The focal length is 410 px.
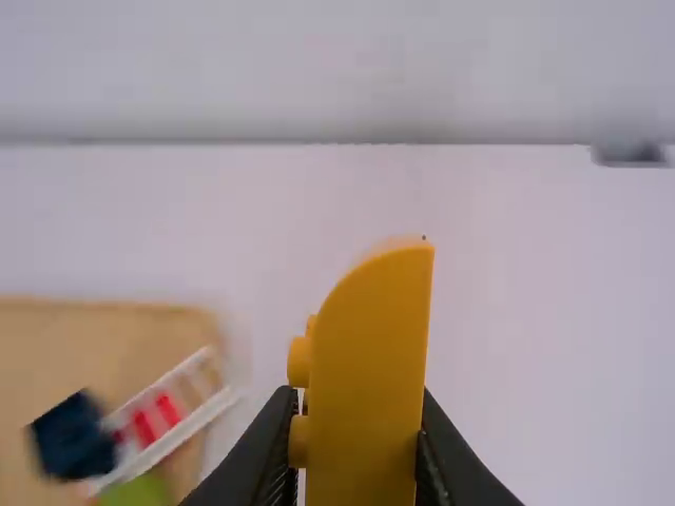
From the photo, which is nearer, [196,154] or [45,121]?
[196,154]

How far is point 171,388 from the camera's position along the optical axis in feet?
0.87

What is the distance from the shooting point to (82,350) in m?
0.30

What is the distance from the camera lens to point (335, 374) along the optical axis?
6.7 centimetres

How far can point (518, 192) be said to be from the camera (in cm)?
36.7

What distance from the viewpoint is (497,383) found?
0.28 m

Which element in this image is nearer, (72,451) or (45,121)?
(72,451)

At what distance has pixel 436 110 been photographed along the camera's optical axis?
0.40 metres

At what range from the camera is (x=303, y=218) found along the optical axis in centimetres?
36.2

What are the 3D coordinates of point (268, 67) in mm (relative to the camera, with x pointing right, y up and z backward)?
(-73, 176, -381)

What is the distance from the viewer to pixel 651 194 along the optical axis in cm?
36.0

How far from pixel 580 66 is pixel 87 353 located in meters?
0.46

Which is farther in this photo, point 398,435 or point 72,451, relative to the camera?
point 72,451

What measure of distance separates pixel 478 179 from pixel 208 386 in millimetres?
285

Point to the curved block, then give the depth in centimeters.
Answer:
[374,369], 6.7 centimeters

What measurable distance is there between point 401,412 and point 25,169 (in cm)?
49.7

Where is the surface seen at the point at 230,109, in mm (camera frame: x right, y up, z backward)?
(-120, 153, -425)

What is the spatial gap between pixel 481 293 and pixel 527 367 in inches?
2.43
